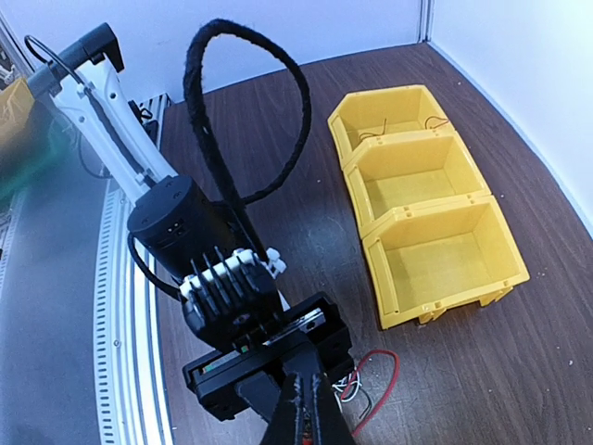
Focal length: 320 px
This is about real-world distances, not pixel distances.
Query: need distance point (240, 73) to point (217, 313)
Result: roughly 72.9 centimetres
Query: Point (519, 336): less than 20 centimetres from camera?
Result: no
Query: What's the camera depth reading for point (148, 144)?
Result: roughly 24.8 centimetres
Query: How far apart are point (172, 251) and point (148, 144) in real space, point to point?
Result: roughly 12.0 centimetres
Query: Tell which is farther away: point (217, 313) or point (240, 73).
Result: point (240, 73)
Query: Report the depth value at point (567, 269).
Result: roughly 35.6 centimetres
